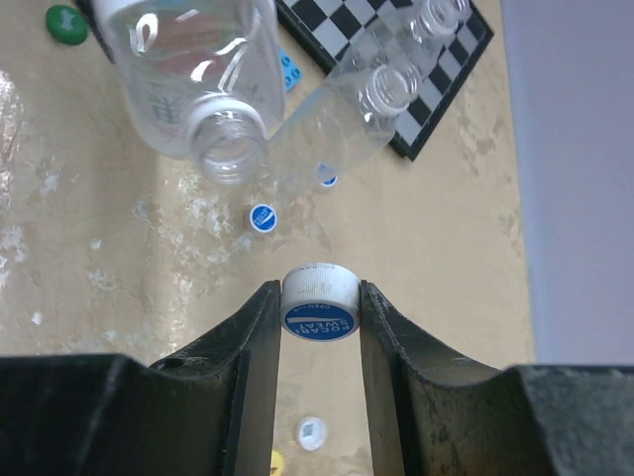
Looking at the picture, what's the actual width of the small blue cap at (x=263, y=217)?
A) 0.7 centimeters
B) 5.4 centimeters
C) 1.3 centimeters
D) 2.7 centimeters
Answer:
D) 2.7 centimeters
